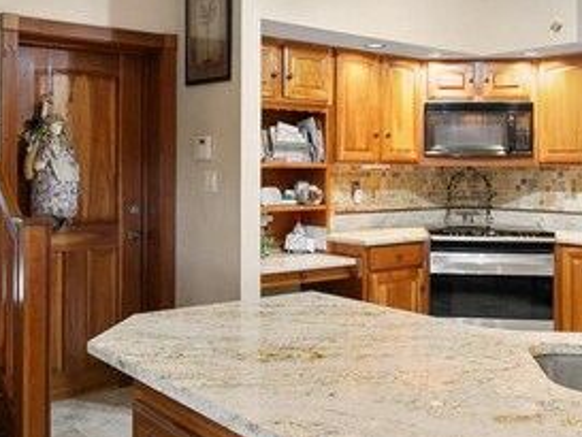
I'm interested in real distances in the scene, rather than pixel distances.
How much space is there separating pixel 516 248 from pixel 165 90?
2.51m

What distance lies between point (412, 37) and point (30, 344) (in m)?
3.06

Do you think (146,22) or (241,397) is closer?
(241,397)

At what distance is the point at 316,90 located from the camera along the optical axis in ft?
15.8

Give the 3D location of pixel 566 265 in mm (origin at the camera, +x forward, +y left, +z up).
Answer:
(4916, -1786, -298)

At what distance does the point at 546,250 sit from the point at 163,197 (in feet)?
8.25

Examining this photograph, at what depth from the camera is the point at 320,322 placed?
2.12m

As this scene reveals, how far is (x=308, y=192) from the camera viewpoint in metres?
5.01

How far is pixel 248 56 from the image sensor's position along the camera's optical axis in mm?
4051

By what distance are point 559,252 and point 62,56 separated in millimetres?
3349

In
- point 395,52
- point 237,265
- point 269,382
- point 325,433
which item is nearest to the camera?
point 325,433

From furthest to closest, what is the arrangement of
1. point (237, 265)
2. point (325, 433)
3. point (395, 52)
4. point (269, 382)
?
point (395, 52) > point (237, 265) > point (269, 382) > point (325, 433)

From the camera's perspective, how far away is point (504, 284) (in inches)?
198

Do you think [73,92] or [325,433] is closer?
[325,433]

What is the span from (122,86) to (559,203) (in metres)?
3.35

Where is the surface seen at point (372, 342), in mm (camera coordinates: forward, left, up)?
(1908, -203, -307)

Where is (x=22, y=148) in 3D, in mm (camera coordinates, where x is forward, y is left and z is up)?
(4181, 1497, 397)

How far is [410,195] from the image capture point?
580cm

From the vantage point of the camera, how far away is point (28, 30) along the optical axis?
13.1ft

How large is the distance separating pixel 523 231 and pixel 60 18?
11.6ft

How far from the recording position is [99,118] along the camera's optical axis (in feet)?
14.9

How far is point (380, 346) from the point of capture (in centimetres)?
187
